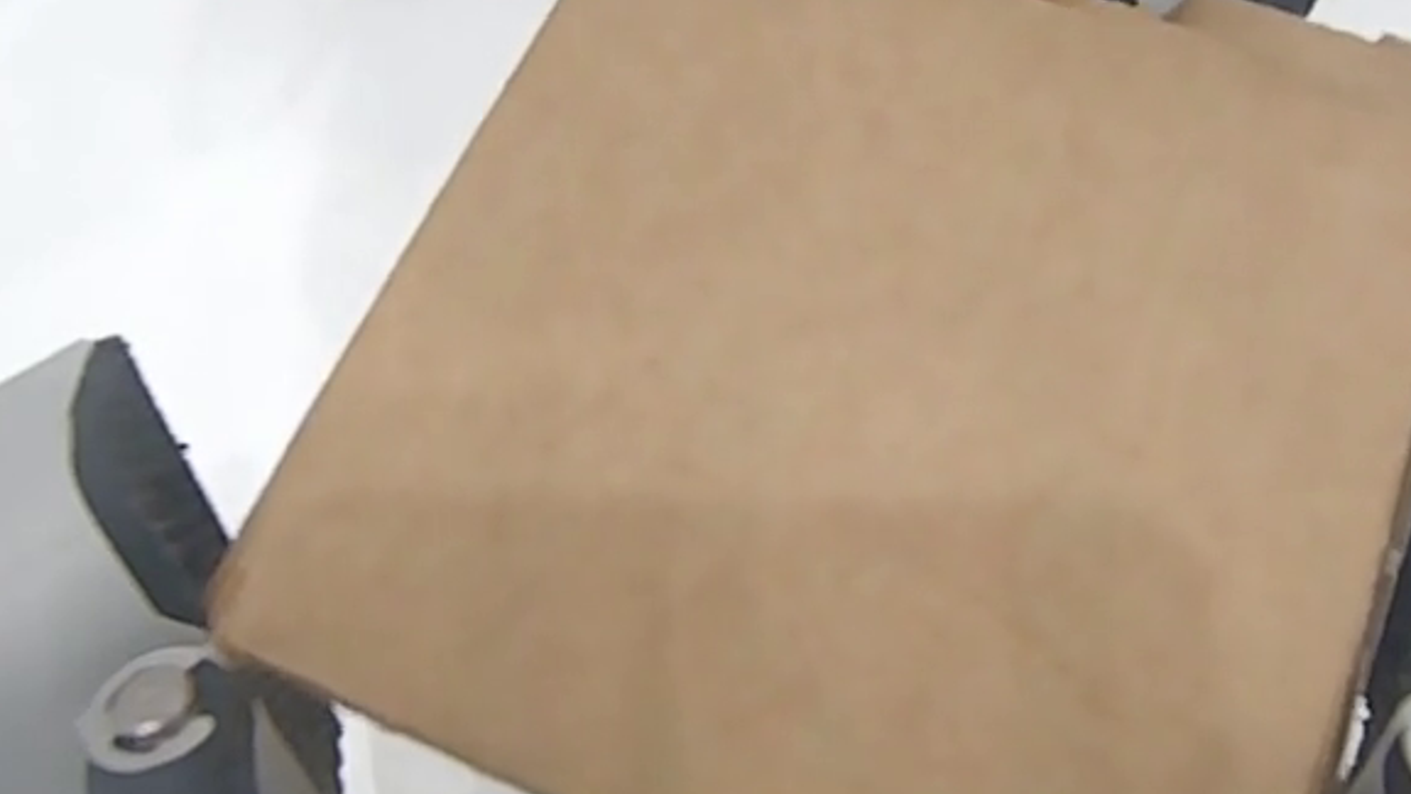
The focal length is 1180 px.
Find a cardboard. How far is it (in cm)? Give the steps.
Pixel: (875, 432)
Edge pixels: (393, 276), (1387, 586)
Size in pixels = √((1387 − 393)² + (586 − 276)²) = 1041 px
Physical size ≈ 8.7 cm
Distance from the camera = focal length × physical size / size in pixels = 1180 × 8.7 / 1041 = 9.9 cm
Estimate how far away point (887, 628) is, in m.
0.093
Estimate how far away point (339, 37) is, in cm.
19.8
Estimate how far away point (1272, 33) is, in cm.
10.5
